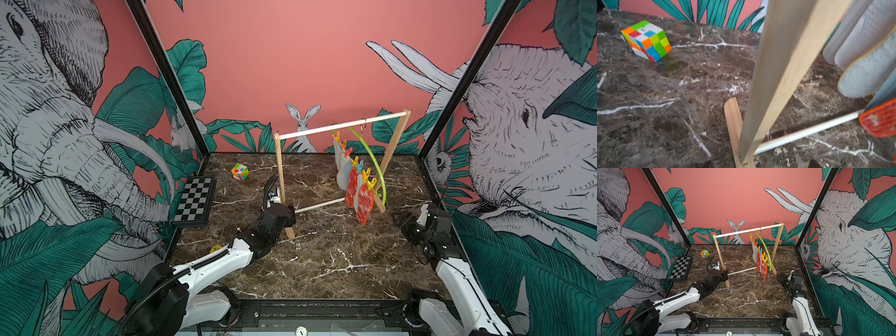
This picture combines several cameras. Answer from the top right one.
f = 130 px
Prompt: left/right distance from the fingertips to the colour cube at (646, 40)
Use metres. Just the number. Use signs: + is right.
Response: -0.24

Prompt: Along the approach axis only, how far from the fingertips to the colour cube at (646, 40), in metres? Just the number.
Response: 0.23

